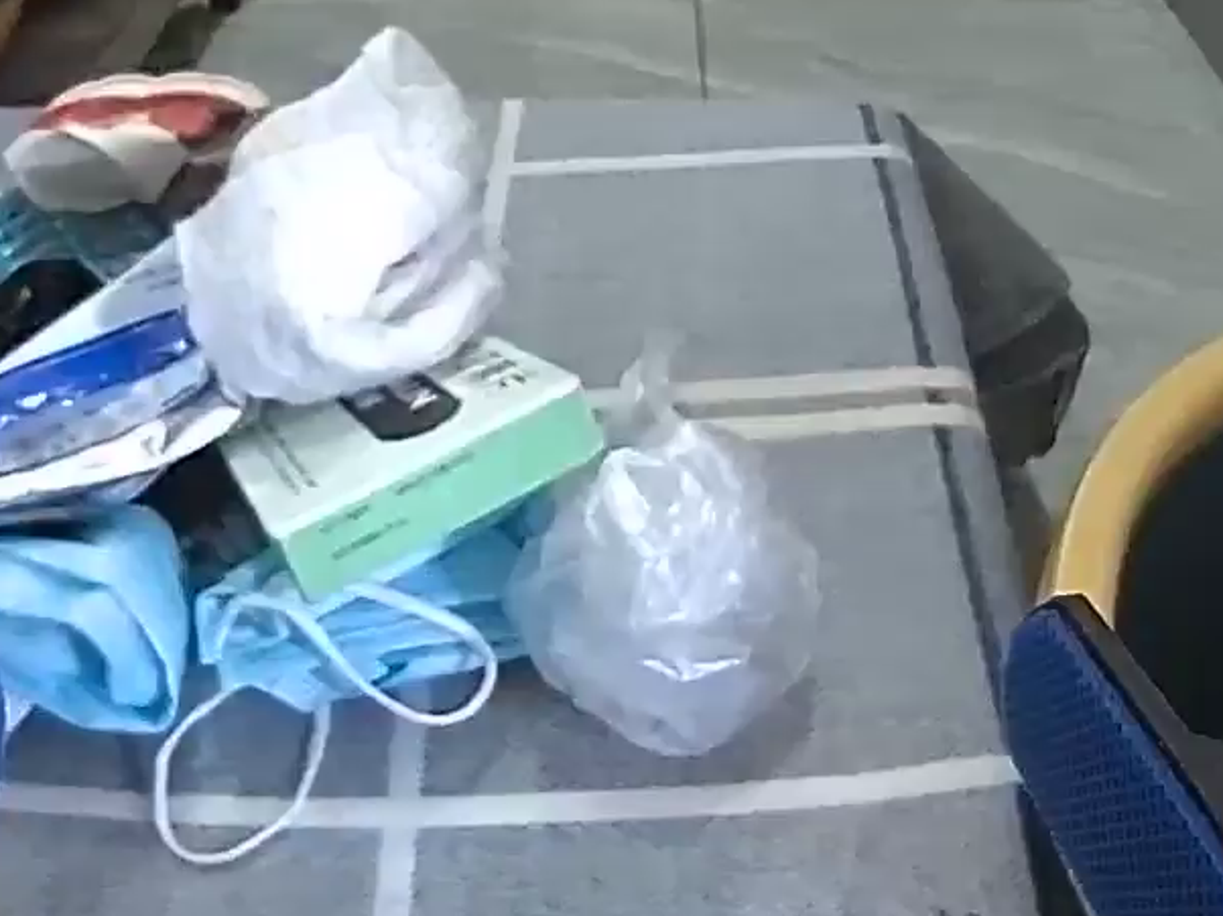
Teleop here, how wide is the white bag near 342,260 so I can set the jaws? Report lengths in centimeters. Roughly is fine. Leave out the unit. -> 8
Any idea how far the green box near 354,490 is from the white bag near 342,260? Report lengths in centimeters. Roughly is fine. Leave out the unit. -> 5
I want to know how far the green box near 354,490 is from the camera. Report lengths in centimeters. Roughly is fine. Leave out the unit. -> 24
